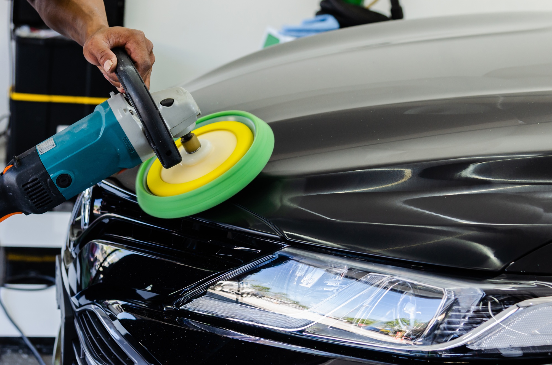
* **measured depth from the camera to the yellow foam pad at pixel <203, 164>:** 854 mm.
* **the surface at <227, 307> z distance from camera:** 740 mm.
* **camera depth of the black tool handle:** 732 mm.
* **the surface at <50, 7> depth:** 1148 mm.
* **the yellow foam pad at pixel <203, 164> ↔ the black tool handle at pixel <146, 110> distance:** 147 mm.
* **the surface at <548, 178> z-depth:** 719 mm.
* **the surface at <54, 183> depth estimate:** 825 mm.
